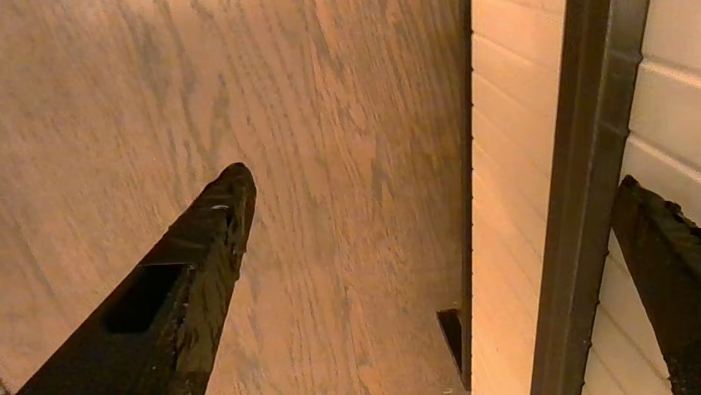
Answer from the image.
### How much distance separates the camera from the long dark handle seen at column 581, row 171?
(A) 0.220 m
(B) 0.338 m
(C) 0.143 m
(D) 0.518 m
C

### Between the spot at column 591, row 9 and the long dark handle seen at column 581, row 171, how far is it?
(A) 0.046 m
(B) 0.084 m
A

### Need depth of the spot at column 684, row 54 from the camera.
(A) 0.028 m
(B) 0.111 m
(C) 0.056 m
B

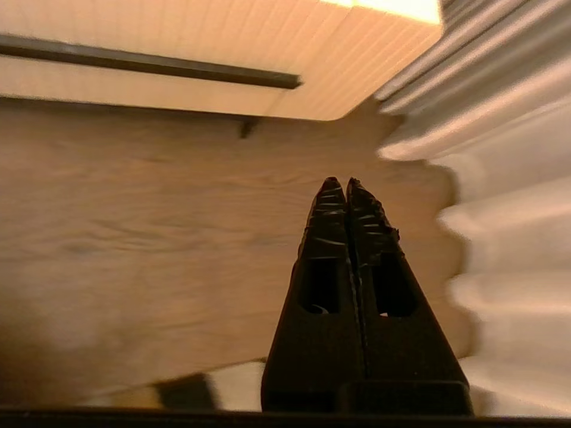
### How much distance separates the camera from the spot at column 0, row 254?
(A) 0.603 m
(B) 0.416 m
A

### Between the cabinet drawer seen at column 175, row 35 and the wooden floor seen at column 103, row 225, how far is it?
(A) 0.209 m
(B) 0.365 m
(C) 0.639 m
(D) 1.118 m
B

### Need depth of the wooden floor seen at column 103, row 225 from the camera.
(A) 0.360 m
(B) 1.240 m
(C) 0.668 m
(D) 2.302 m
C

